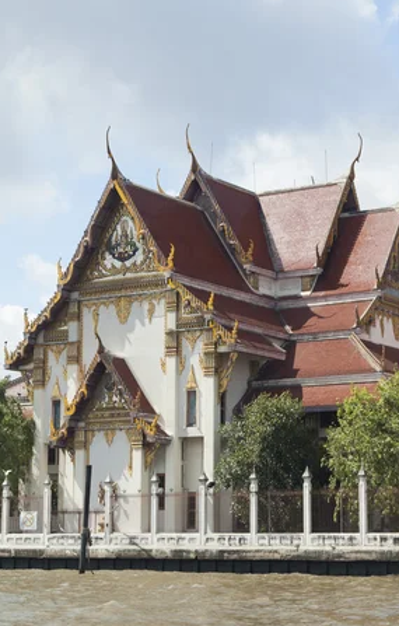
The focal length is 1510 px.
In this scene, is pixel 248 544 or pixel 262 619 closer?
pixel 262 619

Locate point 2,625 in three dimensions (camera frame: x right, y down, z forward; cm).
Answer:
(-314, 496, 2396)

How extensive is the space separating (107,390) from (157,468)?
2813mm

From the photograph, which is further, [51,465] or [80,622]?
[51,465]

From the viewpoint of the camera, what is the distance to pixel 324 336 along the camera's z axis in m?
46.2

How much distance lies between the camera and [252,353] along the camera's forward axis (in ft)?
146

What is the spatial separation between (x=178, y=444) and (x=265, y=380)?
3325mm

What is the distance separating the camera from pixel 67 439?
148 feet

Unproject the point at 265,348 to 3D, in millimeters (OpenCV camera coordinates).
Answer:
(1962, 1044, 44939)

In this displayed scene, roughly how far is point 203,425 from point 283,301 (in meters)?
7.54

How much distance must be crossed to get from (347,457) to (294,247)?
13497 mm

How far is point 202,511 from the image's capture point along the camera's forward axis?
37329 millimetres

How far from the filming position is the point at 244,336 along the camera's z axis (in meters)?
44.8

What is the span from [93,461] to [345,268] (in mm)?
11047

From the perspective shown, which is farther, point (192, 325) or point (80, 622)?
point (192, 325)

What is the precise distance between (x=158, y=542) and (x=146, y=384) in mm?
8723

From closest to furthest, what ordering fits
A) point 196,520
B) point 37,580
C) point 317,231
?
point 37,580
point 196,520
point 317,231

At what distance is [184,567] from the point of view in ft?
119

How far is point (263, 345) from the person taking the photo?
148 feet

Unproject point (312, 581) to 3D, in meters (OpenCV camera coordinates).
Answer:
(2.43, 5.76, 32.30)

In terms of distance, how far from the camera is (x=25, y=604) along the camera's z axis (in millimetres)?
28083

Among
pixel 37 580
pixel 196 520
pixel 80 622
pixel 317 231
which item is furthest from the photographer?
pixel 317 231

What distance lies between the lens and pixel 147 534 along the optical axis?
125 feet
